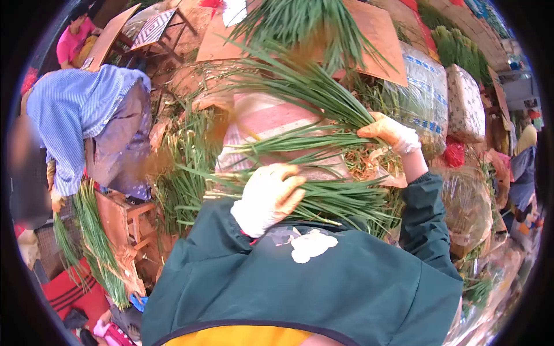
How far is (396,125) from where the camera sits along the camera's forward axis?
30.3 centimetres

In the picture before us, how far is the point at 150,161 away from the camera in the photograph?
26.48 inches

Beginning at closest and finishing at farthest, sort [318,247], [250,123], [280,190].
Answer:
[318,247], [280,190], [250,123]

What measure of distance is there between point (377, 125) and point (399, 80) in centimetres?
27.2

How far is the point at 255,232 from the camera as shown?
283 millimetres

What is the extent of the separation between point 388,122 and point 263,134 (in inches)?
10.58

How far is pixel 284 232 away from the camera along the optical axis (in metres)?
0.30

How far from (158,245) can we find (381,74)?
1.44 m

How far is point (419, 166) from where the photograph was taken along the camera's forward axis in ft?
0.93

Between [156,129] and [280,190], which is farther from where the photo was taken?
[156,129]

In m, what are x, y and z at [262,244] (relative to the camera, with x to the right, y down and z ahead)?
(-0.024, 0.108, 0.250)

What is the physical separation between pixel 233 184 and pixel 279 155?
11.2cm

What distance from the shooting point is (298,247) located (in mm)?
233

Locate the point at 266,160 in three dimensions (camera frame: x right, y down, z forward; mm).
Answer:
(-26, -25, 372)

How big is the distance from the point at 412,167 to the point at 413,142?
0.05 m

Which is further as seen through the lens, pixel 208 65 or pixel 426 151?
pixel 208 65

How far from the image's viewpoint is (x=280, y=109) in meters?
0.35

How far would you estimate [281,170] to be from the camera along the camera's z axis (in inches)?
11.54

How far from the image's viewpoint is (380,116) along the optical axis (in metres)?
0.32

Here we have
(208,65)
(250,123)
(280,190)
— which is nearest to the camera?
(280,190)

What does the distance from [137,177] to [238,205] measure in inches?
27.10

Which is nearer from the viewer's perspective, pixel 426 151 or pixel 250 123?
pixel 250 123

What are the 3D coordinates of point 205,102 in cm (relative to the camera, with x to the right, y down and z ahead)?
(-32.3, -30.5, 68.4)
